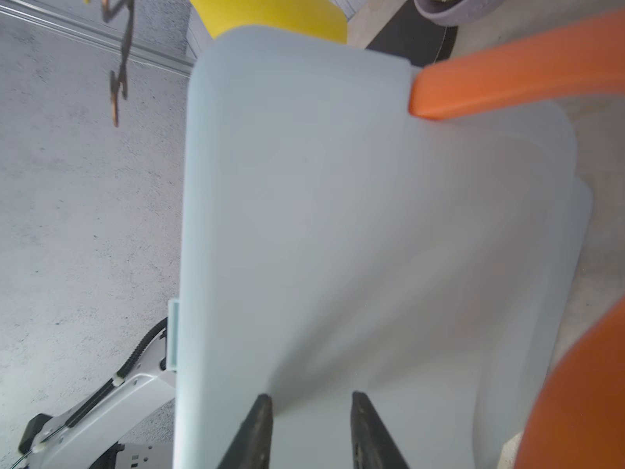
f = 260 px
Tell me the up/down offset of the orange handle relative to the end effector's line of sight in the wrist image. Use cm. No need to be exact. 10 cm up.
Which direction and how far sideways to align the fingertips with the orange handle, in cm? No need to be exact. 6 cm to the right.
